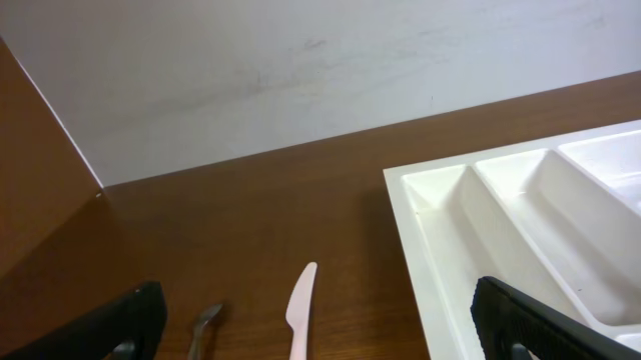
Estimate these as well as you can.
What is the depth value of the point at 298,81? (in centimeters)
Around 55.9 centimeters.
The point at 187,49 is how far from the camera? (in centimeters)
Around 53.7 centimeters.
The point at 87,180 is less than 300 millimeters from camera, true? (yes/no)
No.
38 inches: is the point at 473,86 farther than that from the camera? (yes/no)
No.
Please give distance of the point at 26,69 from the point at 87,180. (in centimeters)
Around 21.7 centimeters.
